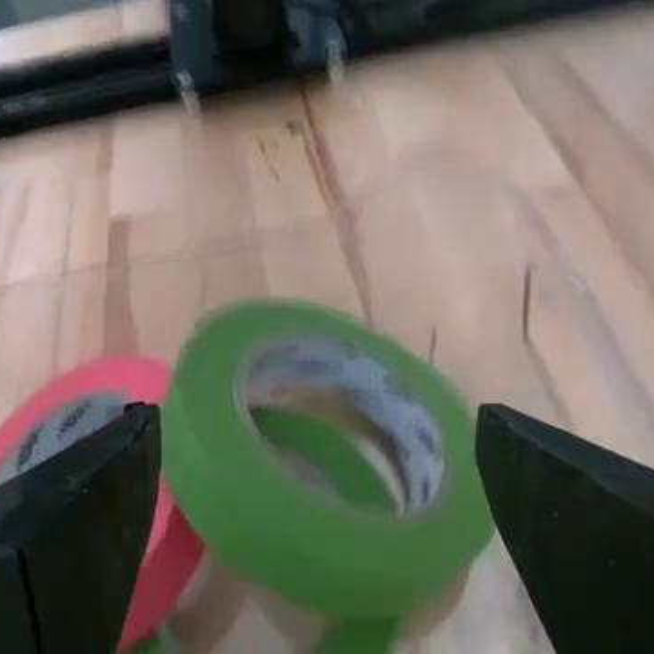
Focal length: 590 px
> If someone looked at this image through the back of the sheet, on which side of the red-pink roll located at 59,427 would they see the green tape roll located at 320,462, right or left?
Left.
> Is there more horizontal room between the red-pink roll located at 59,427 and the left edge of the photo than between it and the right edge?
No.
